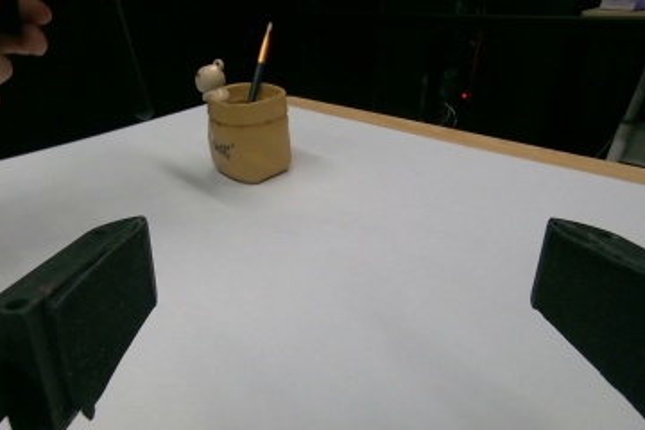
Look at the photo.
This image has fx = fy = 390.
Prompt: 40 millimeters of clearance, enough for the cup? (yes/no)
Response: no

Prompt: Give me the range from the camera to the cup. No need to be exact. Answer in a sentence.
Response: Relative to the camera, the cup sits at a depth of 344 millimeters.

